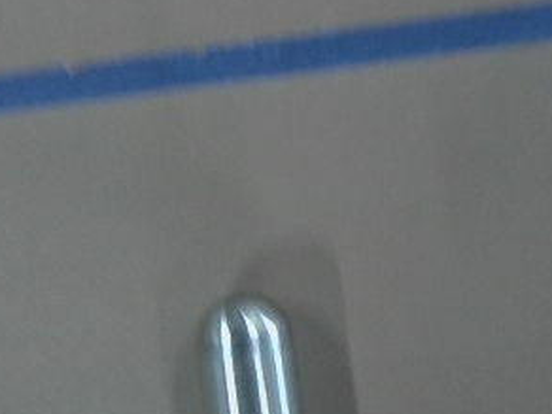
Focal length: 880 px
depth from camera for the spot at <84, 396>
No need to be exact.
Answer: 24cm
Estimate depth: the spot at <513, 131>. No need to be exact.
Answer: 23cm
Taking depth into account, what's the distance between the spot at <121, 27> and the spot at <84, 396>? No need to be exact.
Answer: 10cm
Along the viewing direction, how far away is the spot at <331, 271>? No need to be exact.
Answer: 23cm
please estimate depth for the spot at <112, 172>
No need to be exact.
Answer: 23cm
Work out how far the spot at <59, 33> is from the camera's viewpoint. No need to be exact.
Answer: 23cm
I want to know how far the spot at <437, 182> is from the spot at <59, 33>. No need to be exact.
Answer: 11cm
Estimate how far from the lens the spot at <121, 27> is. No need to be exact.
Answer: 23cm
